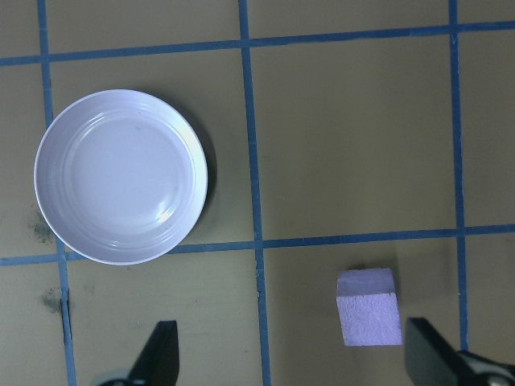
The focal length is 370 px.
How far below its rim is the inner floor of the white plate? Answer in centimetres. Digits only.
2

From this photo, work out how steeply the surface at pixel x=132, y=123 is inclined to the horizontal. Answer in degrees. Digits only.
8

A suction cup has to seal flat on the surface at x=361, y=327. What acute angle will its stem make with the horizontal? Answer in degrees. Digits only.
82

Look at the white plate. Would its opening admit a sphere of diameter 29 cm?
No.

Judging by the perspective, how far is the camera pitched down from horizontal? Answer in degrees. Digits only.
87

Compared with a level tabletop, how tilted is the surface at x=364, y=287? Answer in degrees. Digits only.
82

